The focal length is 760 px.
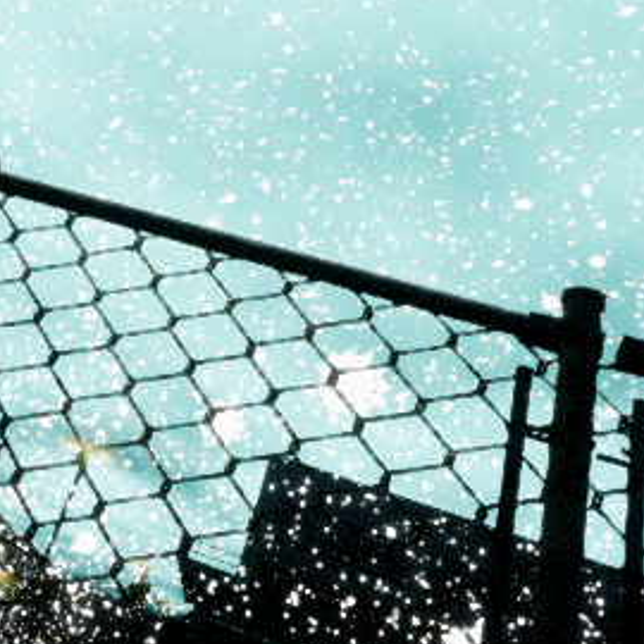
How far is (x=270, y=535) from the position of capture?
130 ft

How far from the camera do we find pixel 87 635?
46.0 m

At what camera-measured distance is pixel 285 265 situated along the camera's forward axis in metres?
1.42

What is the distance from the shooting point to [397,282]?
1.42 meters

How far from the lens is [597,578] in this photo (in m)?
44.3

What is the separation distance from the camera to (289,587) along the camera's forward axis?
4161cm

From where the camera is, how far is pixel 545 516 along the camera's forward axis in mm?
1301

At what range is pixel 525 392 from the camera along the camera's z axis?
4.64 feet

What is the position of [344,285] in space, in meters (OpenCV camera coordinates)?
(0.03, -0.07, 1.42)

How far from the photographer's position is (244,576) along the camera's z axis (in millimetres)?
41272
